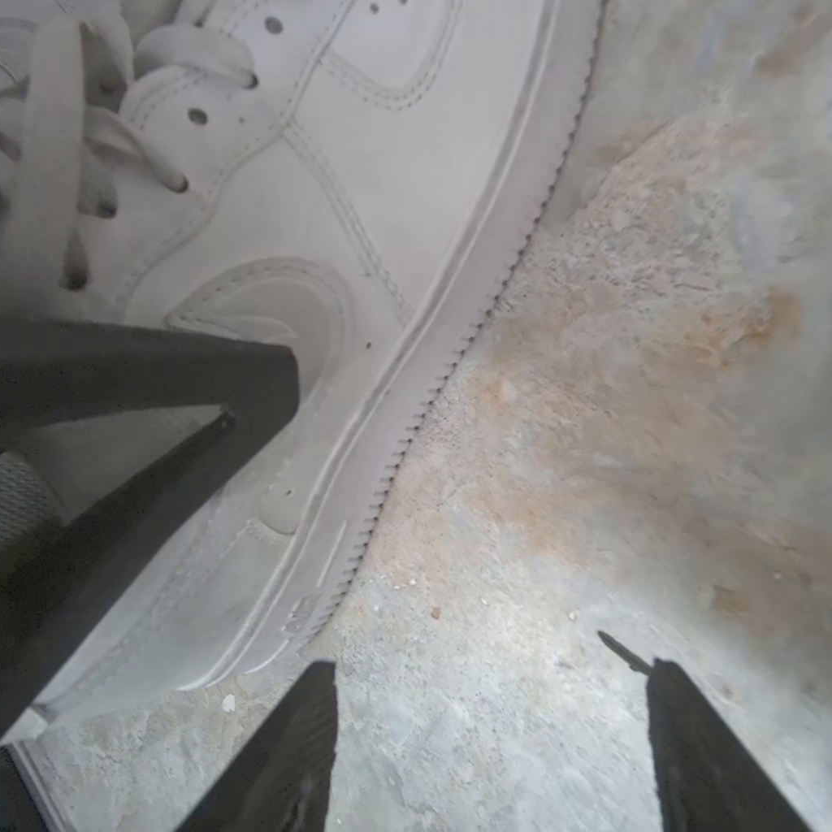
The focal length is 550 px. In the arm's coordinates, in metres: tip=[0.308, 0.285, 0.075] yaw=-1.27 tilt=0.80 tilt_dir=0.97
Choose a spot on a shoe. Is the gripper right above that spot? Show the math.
Shoe: at (377, 136)
Spot straight below the gripper: (613, 608)
Error right in the image ≈ -0.043 m
Error up in the image ≈ 0.113 m
Image right, in the arm's axes = (cos(yaw), sin(yaw)) = (cos(-1.27), sin(-1.27)) = (0.296, -0.955)
Image up, in the arm's axes = (-sin(yaw), cos(yaw)) = (0.955, 0.296)
Move = error right × image right + error up × image up = -0.043 × (0.296, -0.955) + 0.113 × (0.955, 0.296) = (0.095, 0.075) m
Goal = tip + move = (0.308, 0.285) + (0.095, 0.075) = (0.403, 0.360) m
Distance to move = √(0.095² + 0.075²) = 0.121 m
Lined up (within 0.02 m)? 0.121 ≥ 0.02, so no
